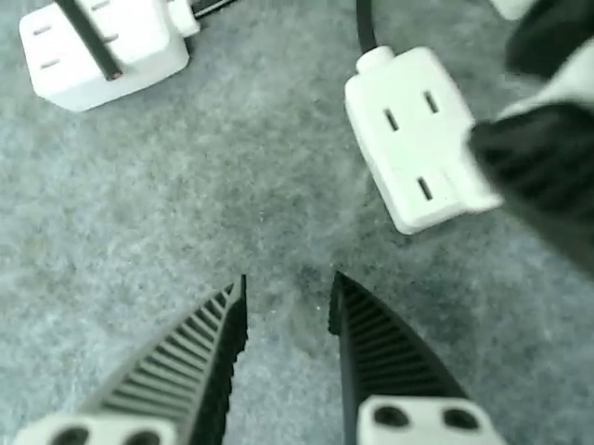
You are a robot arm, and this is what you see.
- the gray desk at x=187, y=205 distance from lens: 15.3 cm
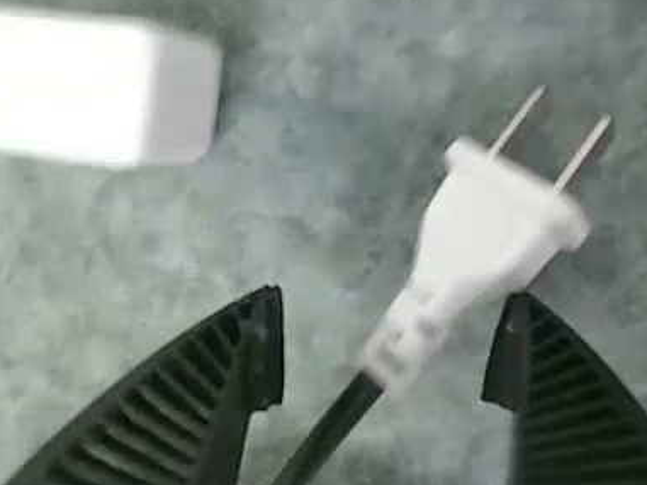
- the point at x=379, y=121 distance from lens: 13.4 cm
